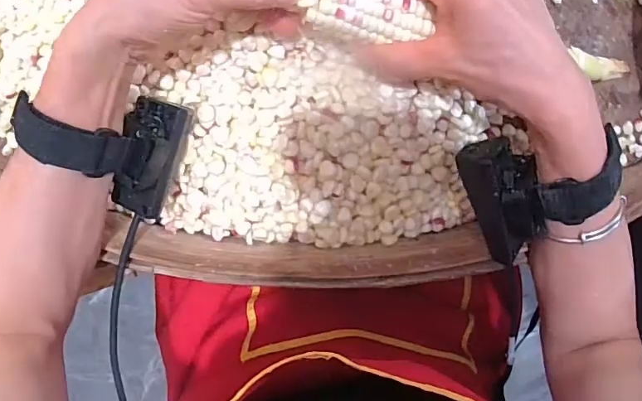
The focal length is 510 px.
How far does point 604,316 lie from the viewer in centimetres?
27.8

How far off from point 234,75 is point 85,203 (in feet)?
0.39

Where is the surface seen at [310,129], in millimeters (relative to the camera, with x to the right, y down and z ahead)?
(-6, -43, 309)

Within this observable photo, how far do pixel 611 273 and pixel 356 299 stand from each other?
0.704 ft

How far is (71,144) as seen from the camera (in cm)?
23.0

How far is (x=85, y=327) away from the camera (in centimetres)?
103.0

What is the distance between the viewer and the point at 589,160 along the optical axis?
0.24 meters

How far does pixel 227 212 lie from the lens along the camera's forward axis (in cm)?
32.8

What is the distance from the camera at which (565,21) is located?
1.045 feet

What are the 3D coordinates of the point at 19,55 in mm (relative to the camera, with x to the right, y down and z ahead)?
(-207, -106, 302)

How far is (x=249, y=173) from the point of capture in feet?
1.04

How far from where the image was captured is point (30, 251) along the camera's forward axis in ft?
0.78

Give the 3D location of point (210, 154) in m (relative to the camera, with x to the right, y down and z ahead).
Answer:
(-0.070, -0.029, 0.316)

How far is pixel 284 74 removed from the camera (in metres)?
0.30
